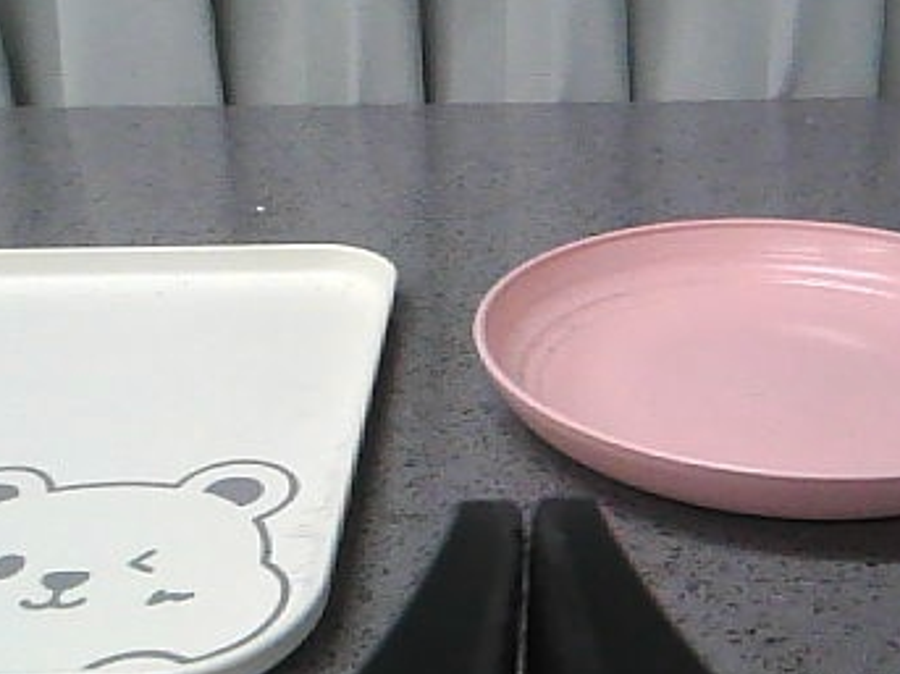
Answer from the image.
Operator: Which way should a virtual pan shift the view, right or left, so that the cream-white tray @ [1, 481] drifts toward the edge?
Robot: Right
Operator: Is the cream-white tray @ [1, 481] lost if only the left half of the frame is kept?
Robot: No
